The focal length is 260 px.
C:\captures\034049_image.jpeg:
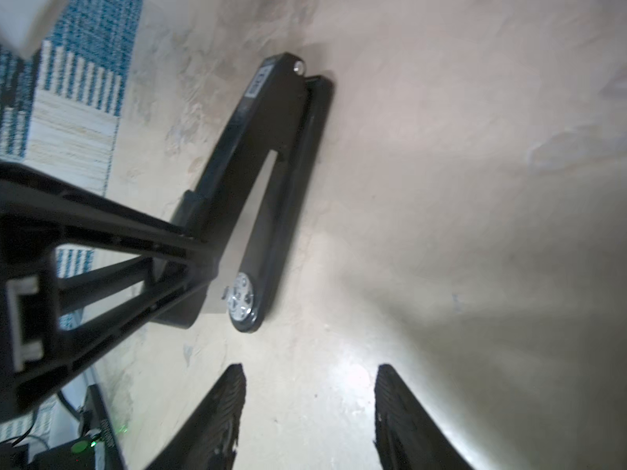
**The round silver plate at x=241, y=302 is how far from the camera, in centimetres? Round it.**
17

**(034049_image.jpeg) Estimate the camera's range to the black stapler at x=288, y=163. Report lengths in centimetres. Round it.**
15

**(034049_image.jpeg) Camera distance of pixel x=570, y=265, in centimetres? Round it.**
9

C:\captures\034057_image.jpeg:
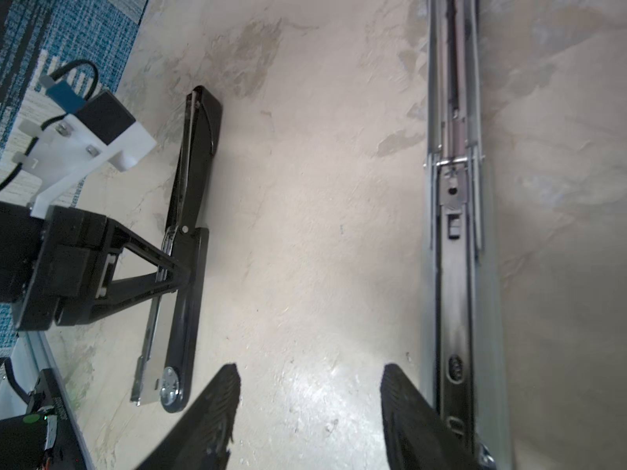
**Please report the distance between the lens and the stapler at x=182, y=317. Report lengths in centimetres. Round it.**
24

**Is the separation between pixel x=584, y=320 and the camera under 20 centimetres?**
Yes

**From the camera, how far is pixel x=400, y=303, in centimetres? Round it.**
15

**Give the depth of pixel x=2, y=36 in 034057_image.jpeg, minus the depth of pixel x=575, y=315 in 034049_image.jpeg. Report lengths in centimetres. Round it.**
33

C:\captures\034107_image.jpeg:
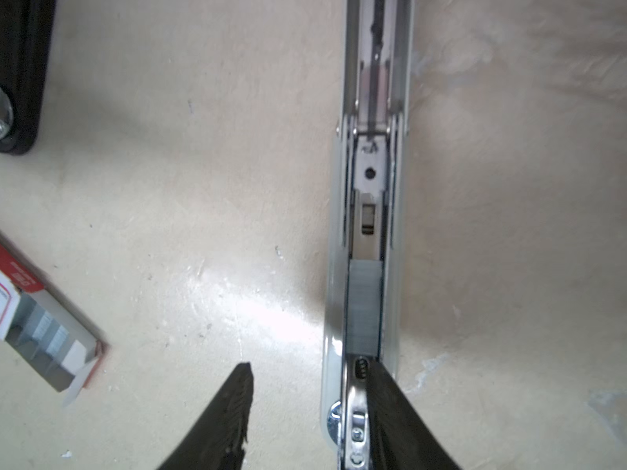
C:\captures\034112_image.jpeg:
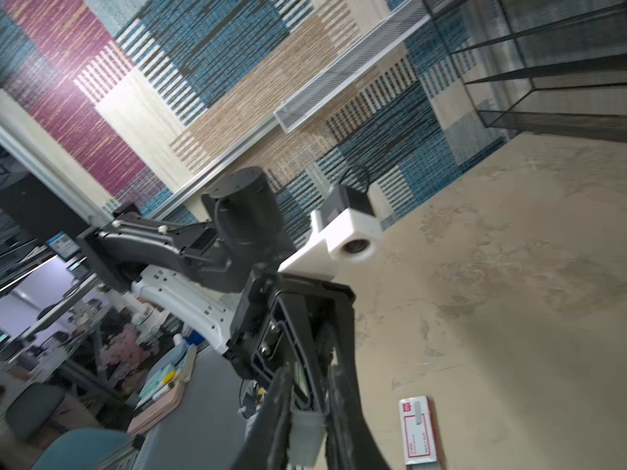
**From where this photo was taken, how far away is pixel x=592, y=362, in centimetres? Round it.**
29

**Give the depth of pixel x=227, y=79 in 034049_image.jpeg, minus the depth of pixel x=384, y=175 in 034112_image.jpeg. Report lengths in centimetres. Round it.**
-51

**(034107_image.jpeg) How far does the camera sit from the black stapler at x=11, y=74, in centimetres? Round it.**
14

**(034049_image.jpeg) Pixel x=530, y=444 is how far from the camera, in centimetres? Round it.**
9

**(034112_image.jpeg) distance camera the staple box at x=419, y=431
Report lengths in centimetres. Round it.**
33

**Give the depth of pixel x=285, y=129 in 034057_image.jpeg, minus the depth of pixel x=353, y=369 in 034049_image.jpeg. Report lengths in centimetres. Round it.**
9

